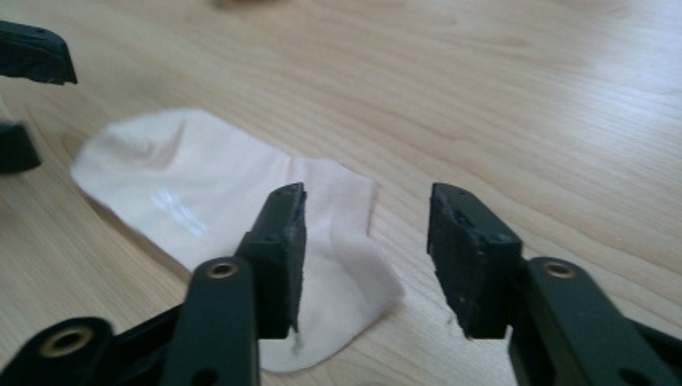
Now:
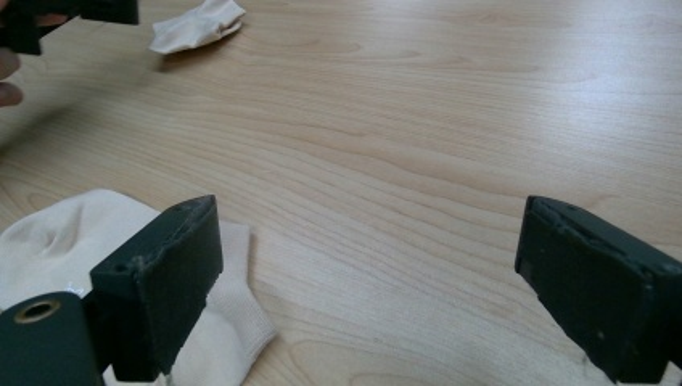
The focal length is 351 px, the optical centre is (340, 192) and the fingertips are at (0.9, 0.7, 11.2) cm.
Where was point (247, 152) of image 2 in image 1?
[315, 133]
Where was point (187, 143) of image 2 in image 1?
[244, 107]
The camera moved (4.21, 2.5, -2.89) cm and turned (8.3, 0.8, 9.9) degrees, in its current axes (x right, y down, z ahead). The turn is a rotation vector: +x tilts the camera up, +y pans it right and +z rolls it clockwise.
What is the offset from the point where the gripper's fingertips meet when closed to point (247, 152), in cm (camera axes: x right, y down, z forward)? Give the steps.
Same point in image 1: (315, 133)
Lens distortion: small
Without the rotation = (315, 133) rotated by (-8.3, -0.8, -9.9) degrees = (305, 190)
Parallax in x = 305 - 247 = 58 px
Pixels from centre = 305 - 340 = -35 px
Depth = (focal length * move right - pixels from centre * move ahead) / parallax = (351 * 4.21 - (-35) * (-2.89)) / 58 = (1477.71 - 101.15) / 58 = 1376.56 / 58 = 23.7 cm
Right of the camera = (x - centre x) * depth / focal length = (247 - 340) * 23.7 / 351 = -6.3 cm
Down from the camera = (y - centre y) * depth / focal length = (152 - 192) * 23.7 / 351 = -2.7 cm
From the fingertips = (right, down, depth) - fingertips = (-6.3, -2.7, 23.7) - (0.9, 0.7, 11.2) = (-7.2, -3.4, 12.5) cm
Would closing now pinch that exact spot? no
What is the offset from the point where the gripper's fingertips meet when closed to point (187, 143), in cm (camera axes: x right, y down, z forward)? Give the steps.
Same point in image 1: (244, 107)
Lens distortion: small
Without the rotation = (244, 107) rotated by (-8.3, -0.8, -9.9) degrees = (232, 177)
Parallax in x = 232 - 187 = 45 px
Pixels from centre = 232 - 340 = -108 px
Depth = (focal length * move right - pixels from centre * move ahead) / parallax = (351 * 4.21 - (-108) * (-2.89)) / 45 = (1477.71 - 312.12) / 45 = 1165.59 / 45 = 25.9 cm
Right of the camera = (x - centre x) * depth / focal length = (187 - 340) * 25.9 / 351 = -11.3 cm
Down from the camera = (y - centre y) * depth / focal length = (143 - 192) * 25.9 / 351 = -3.6 cm
From the fingertips = (right, down, depth) - fingertips = (-11.3, -3.6, 25.9) - (0.9, 0.7, 11.2) = (-12.2, -4.3, 14.7) cm
Would closing now pinch that exact spot? no
